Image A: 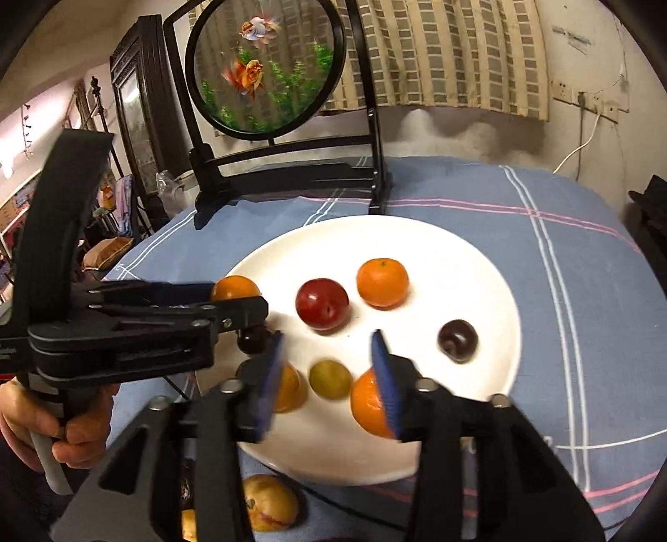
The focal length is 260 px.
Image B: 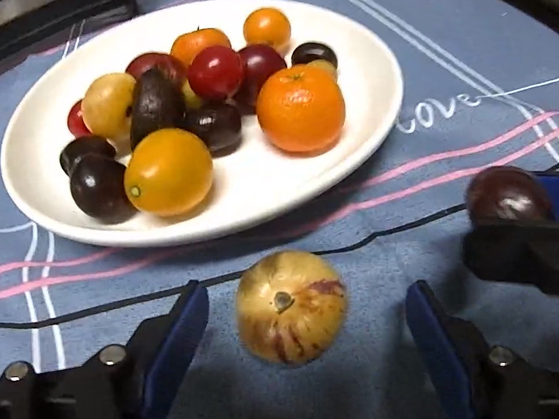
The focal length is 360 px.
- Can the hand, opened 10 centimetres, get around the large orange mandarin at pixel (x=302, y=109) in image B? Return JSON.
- {"result": true}
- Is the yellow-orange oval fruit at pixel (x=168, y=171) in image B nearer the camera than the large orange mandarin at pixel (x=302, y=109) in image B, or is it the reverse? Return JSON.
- {"result": "yellow-orange oval fruit"}
